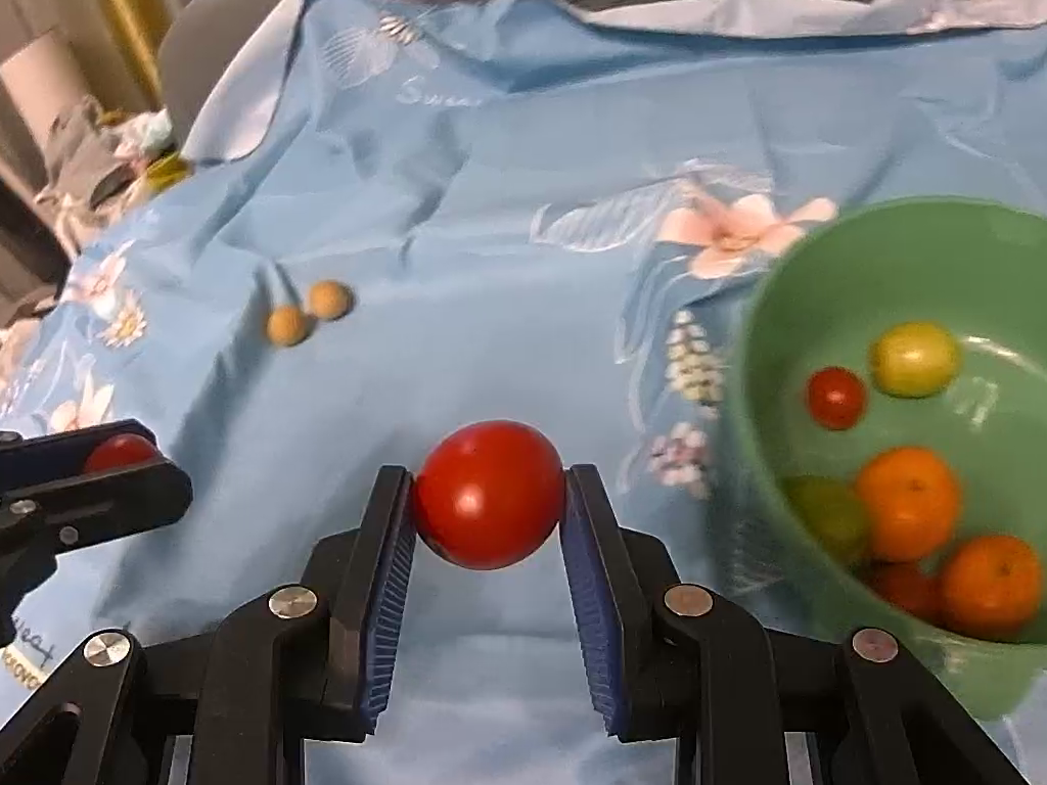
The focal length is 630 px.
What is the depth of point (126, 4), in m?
1.00
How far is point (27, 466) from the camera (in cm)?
14.4
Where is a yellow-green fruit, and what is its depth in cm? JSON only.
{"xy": [913, 360], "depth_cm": 23.3}
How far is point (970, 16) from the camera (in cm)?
39.6
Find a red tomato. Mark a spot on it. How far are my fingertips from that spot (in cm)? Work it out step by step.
Where the fingertips would meet: pixel (493, 494), depth ≈ 12.9 cm
Red tomato: pixel (488, 498), depth ≈ 10.4 cm
Ahead = object depth - fingertip depth = 10.4 - 12.9 = -2.5 cm
Right of the fingertips ≈ -0.1 cm
Down from the fingertips ≈ -0.6 cm
Distance = sqrt(ahead^2 + right^2 + down^2) = sqrt((-2.5)^2 + (-0.1)^2 + (-0.6)^2) = 2.6 cm
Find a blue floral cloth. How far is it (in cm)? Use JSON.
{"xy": [539, 249], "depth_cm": 38.1}
